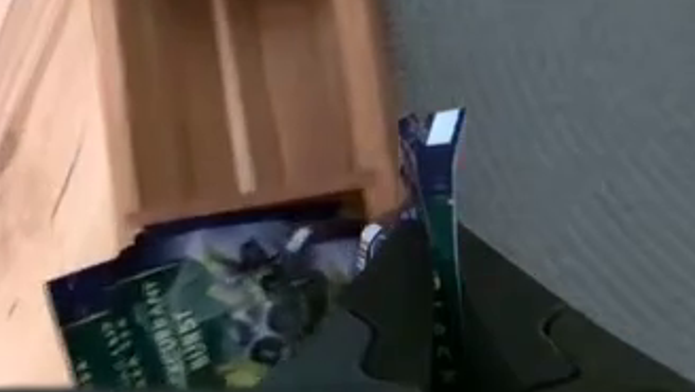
What's the straight distance from point [535, 60] over to point [143, 310] in cm? Tell me briefly.

Just about 14 cm.

I'd like the distance from the camera to point [496, 359]. Use cm. Answer in a sentence.

The camera is 7 cm from point [496, 359].

Give the depth of point [687, 43] relative to the camera. Use cm. Tell me briefly.

Approximately 21 cm.

